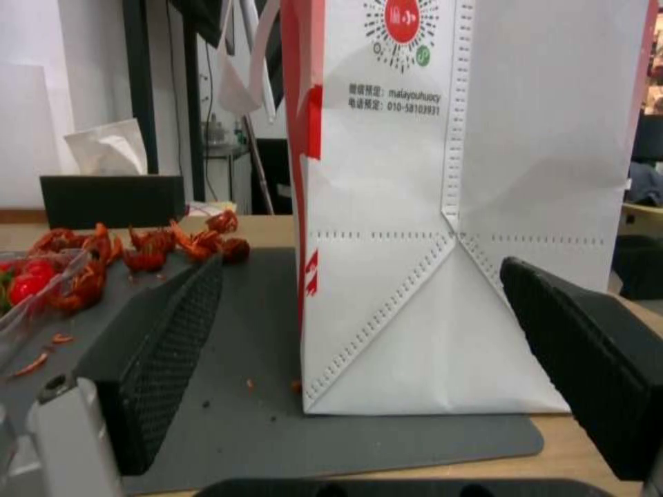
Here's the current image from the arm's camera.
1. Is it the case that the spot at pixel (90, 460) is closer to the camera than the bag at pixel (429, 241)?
yes
